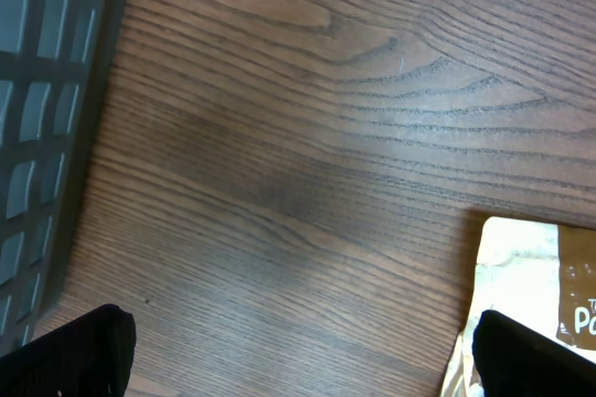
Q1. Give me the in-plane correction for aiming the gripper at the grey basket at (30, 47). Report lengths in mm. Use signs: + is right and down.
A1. -104, -64

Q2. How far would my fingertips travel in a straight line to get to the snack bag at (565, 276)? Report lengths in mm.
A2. 204

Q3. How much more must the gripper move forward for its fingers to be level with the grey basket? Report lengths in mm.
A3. 78

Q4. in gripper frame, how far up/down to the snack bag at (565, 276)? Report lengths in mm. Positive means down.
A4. 65

